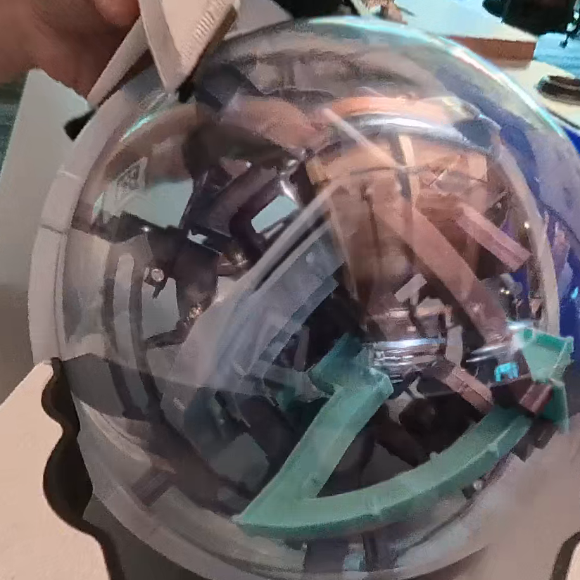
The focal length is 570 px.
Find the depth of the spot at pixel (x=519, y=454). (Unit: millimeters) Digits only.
116
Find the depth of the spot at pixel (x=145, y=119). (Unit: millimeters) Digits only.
143
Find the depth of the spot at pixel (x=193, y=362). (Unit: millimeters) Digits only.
119
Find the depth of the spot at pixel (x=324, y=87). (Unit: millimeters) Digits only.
132
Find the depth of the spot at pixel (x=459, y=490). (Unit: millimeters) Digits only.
112
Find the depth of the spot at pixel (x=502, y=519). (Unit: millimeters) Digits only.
123
